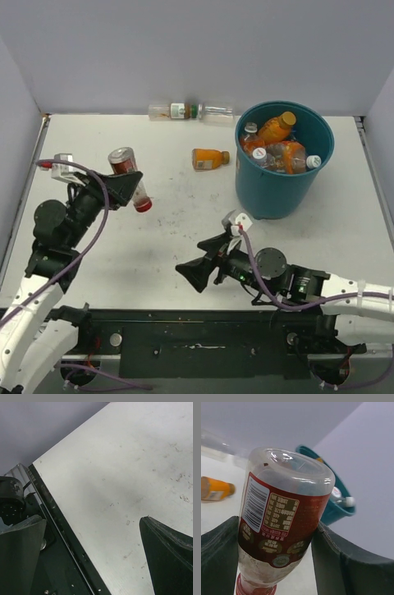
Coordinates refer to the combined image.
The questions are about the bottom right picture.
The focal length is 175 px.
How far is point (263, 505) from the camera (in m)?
0.097
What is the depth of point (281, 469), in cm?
9.1
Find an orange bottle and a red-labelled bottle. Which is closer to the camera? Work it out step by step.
Orange bottle: pixel (212, 488), depth ≈ 47.3 cm
Red-labelled bottle: pixel (285, 494), depth ≈ 9.2 cm
Compare the depths: 9.2 < 47.3
Closer to the camera: red-labelled bottle
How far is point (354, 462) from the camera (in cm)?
84.3
